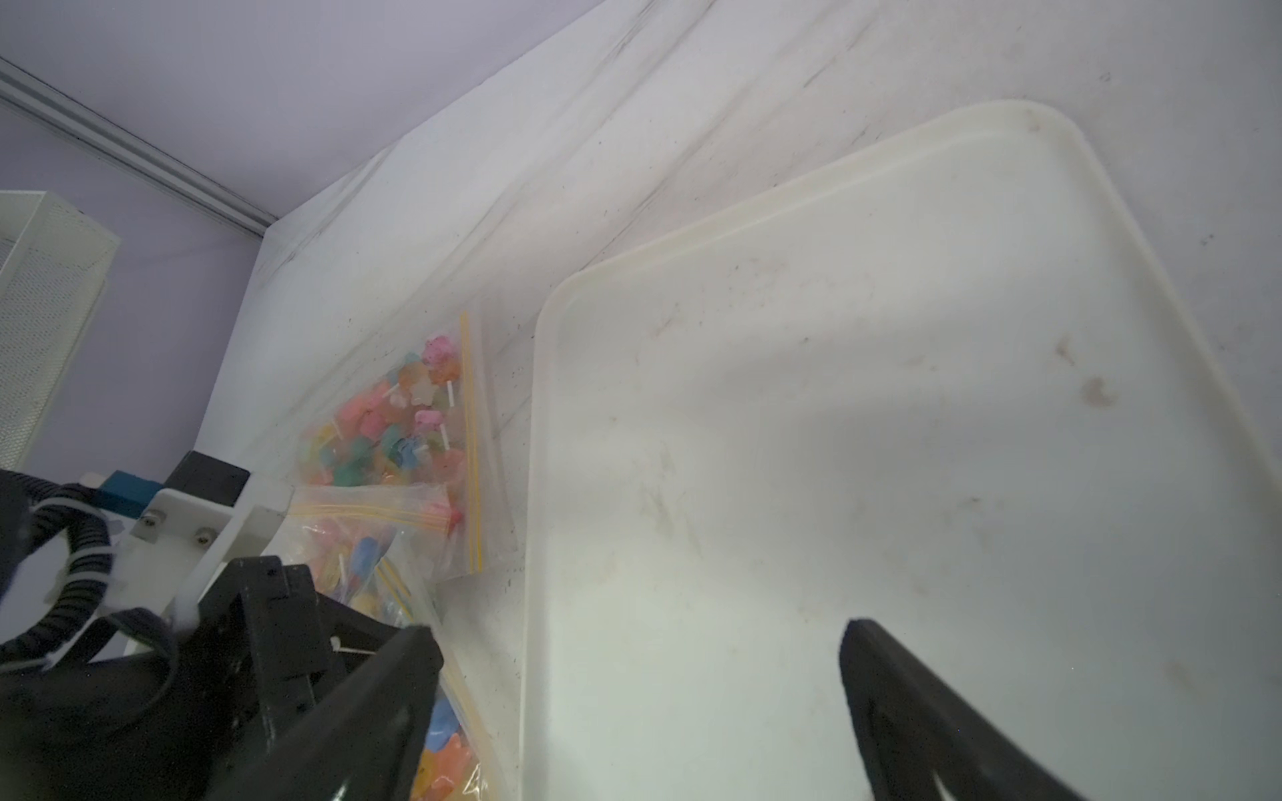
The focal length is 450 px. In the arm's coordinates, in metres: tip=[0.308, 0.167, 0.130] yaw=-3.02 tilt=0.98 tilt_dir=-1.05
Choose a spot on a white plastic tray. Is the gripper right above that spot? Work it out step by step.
White plastic tray: pixel (883, 402)
Going straight down, the gripper lands at: (770, 625)
Offset right in the image ≈ 0.057 m
Offset up in the image ≈ 0.081 m
Image right, in the arm's axes = (cos(yaw), sin(yaw)) = (cos(-3.02), sin(-3.02)) = (-0.993, -0.121)
Image up, in the arm's axes = (-sin(yaw), cos(yaw)) = (0.121, -0.993)
Move = offset right · image right + offset up · image up = 0.057 · (-0.993, -0.121) + 0.081 · (0.121, -0.993) = (-0.047, -0.087) m
New position = tip + move = (0.308, 0.167) + (-0.047, -0.087) = (0.261, 0.080) m
Distance to move = √((-0.047)² + (-0.087)²) = 0.099 m
Lined up (within 0.02 m)? 0.099 ≥ 0.02, so no
